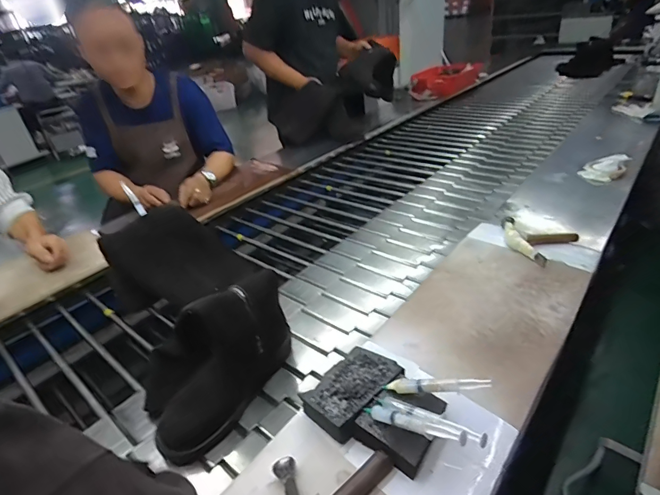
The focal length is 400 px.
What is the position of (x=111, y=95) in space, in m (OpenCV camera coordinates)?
(-0.723, -0.502, 1.328)

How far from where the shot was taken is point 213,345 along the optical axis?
1.994 feet

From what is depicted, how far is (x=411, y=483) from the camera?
1.543ft

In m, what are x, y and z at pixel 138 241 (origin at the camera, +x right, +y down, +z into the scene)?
(-0.392, -0.013, 0.824)

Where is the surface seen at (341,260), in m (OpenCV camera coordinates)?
(0.028, 0.032, 0.985)

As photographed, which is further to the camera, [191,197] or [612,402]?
[612,402]

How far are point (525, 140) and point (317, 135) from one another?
2.831ft

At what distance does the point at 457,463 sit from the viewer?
48.9cm

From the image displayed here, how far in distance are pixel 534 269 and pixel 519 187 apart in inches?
20.51

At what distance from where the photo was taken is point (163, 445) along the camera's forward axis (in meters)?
0.571

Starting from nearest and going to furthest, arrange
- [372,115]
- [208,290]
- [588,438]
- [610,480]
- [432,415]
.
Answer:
[432,415] → [208,290] → [610,480] → [588,438] → [372,115]

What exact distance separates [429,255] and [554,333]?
363mm

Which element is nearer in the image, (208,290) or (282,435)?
(282,435)

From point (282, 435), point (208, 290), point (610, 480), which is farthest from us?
point (610, 480)

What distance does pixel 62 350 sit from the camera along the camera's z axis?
3.116ft

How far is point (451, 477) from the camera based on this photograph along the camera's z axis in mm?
476

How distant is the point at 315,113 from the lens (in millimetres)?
1784

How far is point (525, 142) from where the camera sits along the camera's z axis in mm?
1537

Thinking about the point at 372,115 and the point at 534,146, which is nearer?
the point at 534,146

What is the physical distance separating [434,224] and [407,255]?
185 mm

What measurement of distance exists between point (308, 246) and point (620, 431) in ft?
4.077

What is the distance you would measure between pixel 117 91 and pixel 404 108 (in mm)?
1451

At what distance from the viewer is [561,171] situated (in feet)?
3.767
